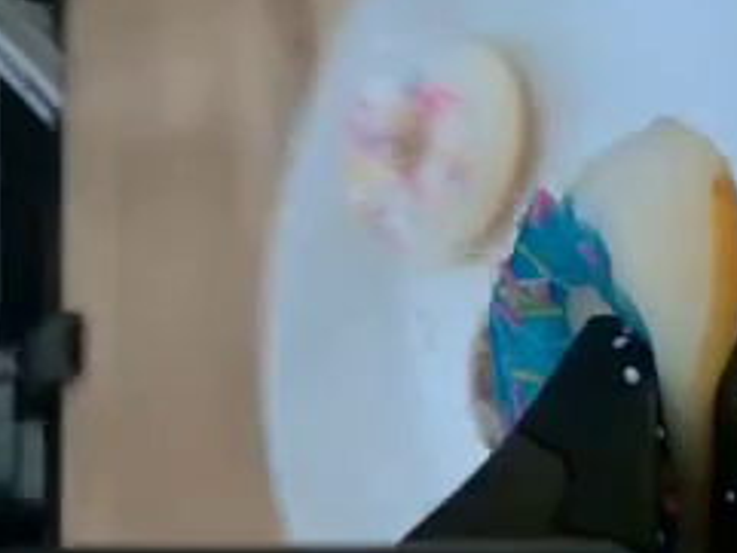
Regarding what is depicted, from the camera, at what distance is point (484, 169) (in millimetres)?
207

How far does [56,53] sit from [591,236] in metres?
0.434

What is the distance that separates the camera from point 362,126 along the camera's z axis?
0.253 metres

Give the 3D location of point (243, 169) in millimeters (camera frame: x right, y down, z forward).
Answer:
(-40, -36, 344)

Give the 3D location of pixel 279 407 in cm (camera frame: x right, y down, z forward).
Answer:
(-2.0, 3.1, 25.2)

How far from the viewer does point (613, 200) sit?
0.323 ft

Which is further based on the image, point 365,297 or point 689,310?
point 365,297

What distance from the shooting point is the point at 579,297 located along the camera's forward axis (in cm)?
10.4

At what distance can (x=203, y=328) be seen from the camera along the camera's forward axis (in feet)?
1.132

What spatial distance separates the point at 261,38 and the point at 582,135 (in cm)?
17.5

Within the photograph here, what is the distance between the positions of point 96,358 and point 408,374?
20.1cm

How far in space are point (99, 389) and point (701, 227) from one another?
0.341 metres

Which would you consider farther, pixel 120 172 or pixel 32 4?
pixel 32 4

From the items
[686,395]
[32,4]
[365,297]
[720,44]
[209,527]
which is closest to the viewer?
[686,395]

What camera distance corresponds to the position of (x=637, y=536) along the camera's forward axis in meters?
0.060

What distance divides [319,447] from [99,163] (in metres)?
0.249

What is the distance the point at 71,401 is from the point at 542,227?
343 mm

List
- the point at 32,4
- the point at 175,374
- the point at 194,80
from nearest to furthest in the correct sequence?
the point at 175,374 < the point at 194,80 < the point at 32,4

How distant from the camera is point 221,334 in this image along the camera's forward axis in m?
0.334

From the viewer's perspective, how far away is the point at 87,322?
428 millimetres

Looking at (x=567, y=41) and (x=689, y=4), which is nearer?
(x=689, y=4)

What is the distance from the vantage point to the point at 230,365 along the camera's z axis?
32.7 cm

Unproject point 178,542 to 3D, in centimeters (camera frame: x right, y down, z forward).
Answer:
(-5.6, 8.1, 33.2)
